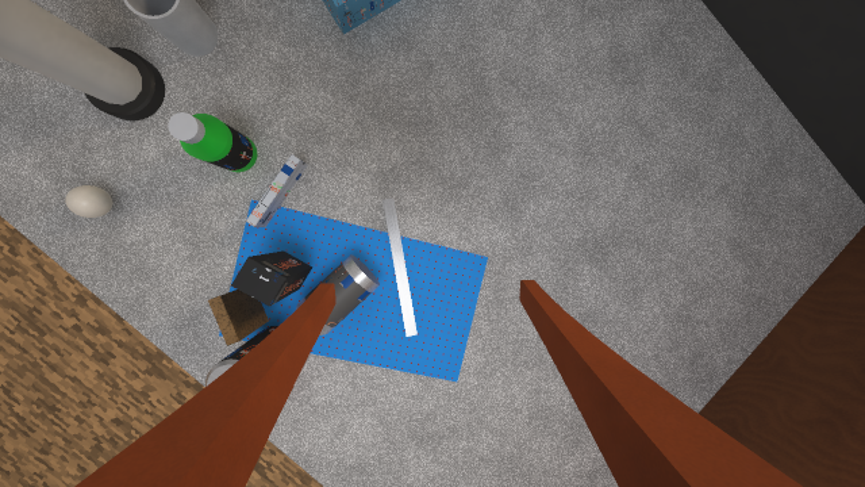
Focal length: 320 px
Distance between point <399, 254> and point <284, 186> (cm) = 18.8
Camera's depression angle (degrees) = 83
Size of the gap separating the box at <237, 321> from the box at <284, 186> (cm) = 8.4
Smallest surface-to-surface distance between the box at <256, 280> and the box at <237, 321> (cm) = 2.8
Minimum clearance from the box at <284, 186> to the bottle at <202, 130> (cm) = 5.0
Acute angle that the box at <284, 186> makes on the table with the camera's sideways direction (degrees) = 56
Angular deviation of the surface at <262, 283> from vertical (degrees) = 90
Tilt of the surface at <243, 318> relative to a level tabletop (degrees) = 90
